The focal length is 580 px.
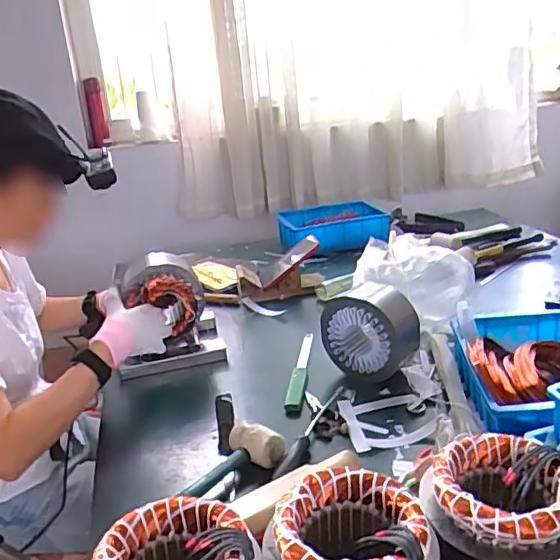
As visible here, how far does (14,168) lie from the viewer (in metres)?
0.887

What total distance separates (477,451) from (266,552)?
0.236 metres

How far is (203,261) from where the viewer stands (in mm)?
1624

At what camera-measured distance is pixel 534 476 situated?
551 mm

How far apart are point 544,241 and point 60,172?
4.003 feet

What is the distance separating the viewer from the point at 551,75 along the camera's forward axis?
2.402 metres

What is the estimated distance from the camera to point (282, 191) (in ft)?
6.986

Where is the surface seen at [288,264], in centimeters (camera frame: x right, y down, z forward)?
(2.1, -3.8, 143.1)

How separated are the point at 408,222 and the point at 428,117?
2.061ft

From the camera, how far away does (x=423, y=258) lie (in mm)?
1064

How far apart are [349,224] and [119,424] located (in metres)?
0.910

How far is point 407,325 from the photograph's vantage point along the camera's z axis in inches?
38.98

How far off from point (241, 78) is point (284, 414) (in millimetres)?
1408

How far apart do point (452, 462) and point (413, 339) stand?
1.431ft

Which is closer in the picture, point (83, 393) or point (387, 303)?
point (83, 393)

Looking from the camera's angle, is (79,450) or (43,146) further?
(79,450)

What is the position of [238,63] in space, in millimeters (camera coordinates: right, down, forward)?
(-142, -742, 1990)

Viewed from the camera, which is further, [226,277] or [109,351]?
[226,277]

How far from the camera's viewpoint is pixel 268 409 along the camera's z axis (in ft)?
3.084

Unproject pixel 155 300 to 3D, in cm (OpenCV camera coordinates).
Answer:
(-22.2, 3.6, 103.7)

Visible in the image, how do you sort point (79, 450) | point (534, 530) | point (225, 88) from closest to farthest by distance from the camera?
point (534, 530)
point (79, 450)
point (225, 88)

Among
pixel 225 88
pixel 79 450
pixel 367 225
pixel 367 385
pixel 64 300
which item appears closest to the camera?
pixel 367 385

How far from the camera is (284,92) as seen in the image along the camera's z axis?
2024mm
